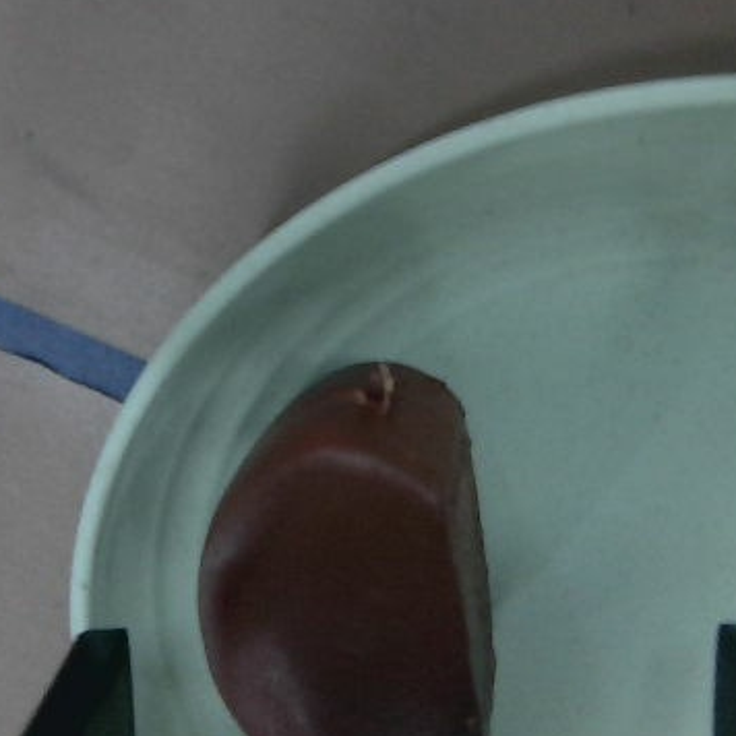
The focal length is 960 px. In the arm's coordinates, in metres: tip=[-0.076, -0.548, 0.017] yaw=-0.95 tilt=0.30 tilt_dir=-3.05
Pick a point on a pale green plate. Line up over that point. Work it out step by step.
Pale green plate: pixel (701, 302)
Going straight down, the gripper lands at: (416, 648)
Error right in the image ≈ 0.042 m
Error up in the image ≈ 0.060 m
Image right, in the arm's axes = (cos(yaw), sin(yaw)) = (cos(-0.95), sin(-0.95)) = (0.582, -0.813)
Image up, in the arm's axes = (-sin(yaw), cos(yaw)) = (0.813, 0.582)
Move = error right × image right + error up × image up = 0.042 × (0.582, -0.813) + 0.060 × (0.813, 0.582) = (0.073, 0.001) m
Target = tip + move = (-0.076, -0.548) + (0.073, 0.001) = (-0.003, -0.547) m
Distance to move = √(0.073² + 0.001²) = 0.073 m
Already lined up (within 0.02 m)? 0.073 ≥ 0.02, so no
